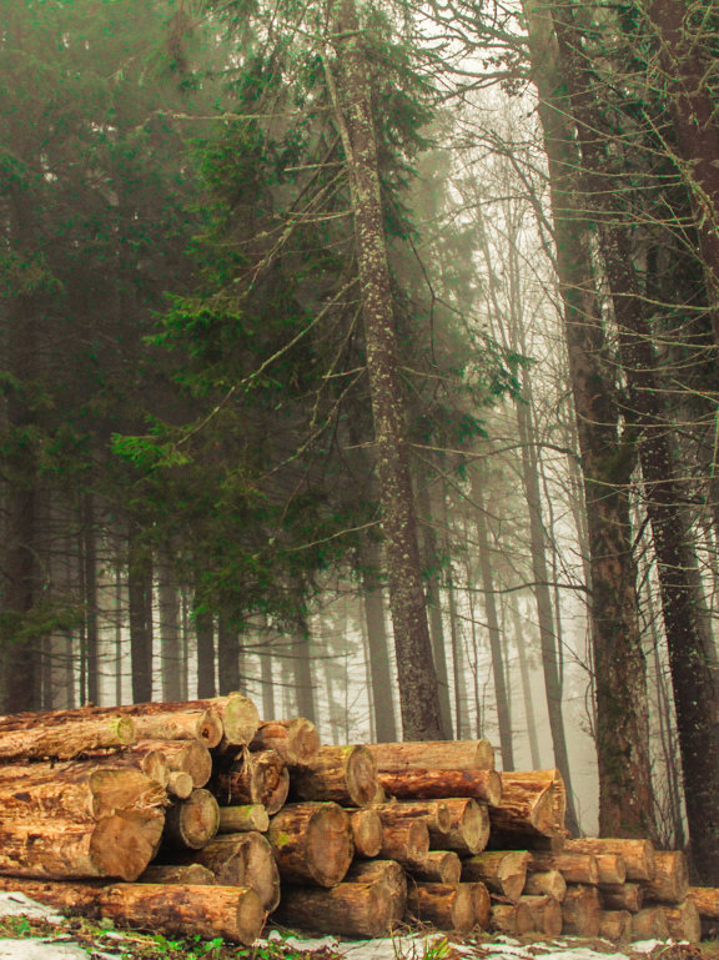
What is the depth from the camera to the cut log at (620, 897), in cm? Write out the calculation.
Opposite edges: (599, 897), (643, 897)
Physical size parallel to the image plane: about 34.6 cm
Apparent size = 643 - 599 = 44 px
Focal length: about 820 px
Depth = focal length * physical size / apparent size = 820 * 34.6 / 44 = 644.8 cm
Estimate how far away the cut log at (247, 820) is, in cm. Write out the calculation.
Opposite edges: (219, 818), (269, 818)
Physical size parallel to the image plane: about 31.4 cm
Apparent size = 269 - 219 = 50 px
Depth = focal length * physical size / apparent size = 820 * 31.4 / 50 = 515.0 cm
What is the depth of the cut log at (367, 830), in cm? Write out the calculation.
Opposite edges: (362, 807), (370, 858)
Physical size parallel to the image plane: about 34.5 cm
Apparent size = sqrt((370 - 362)^2 + (858 - 807)^2) = 52 px
Depth = focal length * physical size / apparent size = 820 * 34.5 / 52 = 544.0 cm
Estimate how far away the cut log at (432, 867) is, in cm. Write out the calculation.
Opposite edges: (402, 863), (462, 868)
Physical size parallel to the image plane: about 40.8 cm
Apparent size = sqrt((462 - 402)^2 + (868 - 863)^2) = 60 px
Depth = focal length * physical size / apparent size = 820 * 40.8 / 60 = 557.6 cm
